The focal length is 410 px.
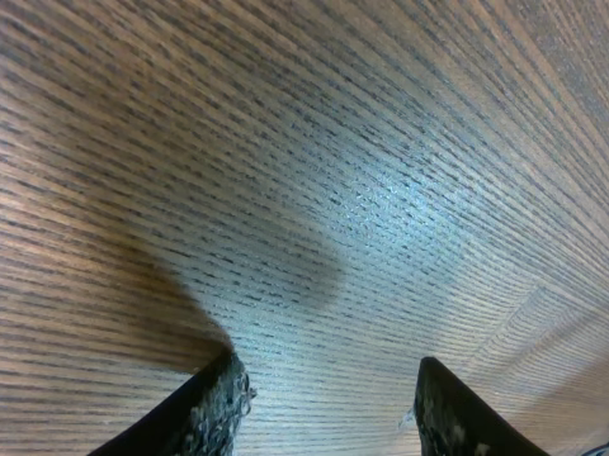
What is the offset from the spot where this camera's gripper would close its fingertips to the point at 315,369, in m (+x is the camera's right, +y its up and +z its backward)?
(-0.003, -0.005, -0.019)

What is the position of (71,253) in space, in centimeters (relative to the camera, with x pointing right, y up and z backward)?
(-3.7, -0.4, -6.9)

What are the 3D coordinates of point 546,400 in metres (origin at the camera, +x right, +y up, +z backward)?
(0.138, -0.099, -0.224)

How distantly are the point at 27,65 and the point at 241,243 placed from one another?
42 millimetres

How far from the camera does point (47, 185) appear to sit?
0.062m

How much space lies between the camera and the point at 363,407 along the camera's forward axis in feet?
0.450

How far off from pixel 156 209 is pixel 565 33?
0.300ft

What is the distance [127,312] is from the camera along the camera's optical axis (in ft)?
0.259

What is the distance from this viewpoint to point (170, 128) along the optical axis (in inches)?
2.52

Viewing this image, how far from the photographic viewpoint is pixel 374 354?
0.122 m

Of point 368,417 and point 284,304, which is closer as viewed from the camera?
point 284,304

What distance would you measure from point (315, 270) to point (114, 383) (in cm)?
4.8

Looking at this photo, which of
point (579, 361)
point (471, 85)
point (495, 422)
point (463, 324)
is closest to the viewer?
point (495, 422)

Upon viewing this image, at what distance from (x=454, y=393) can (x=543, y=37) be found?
0.245 feet

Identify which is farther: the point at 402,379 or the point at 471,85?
the point at 402,379

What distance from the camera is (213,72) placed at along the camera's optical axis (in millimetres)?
62

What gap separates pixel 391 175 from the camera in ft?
0.285

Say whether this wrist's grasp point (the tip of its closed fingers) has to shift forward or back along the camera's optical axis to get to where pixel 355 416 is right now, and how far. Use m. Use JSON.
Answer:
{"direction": "forward", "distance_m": 0.044}

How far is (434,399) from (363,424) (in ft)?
0.252

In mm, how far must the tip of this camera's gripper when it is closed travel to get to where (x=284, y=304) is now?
19

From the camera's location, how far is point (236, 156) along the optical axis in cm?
7.1

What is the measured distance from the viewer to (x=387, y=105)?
7.7 cm

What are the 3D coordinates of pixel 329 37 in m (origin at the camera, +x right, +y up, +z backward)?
(0.004, 0.031, -0.066)

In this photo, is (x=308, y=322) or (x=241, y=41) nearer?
(x=241, y=41)

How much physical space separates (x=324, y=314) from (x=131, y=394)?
0.046 m

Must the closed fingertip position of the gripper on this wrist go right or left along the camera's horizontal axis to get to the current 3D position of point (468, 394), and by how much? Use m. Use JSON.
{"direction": "right", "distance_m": 0.023}

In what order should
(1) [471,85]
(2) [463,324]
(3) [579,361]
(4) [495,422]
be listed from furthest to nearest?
(3) [579,361] > (2) [463,324] > (1) [471,85] > (4) [495,422]
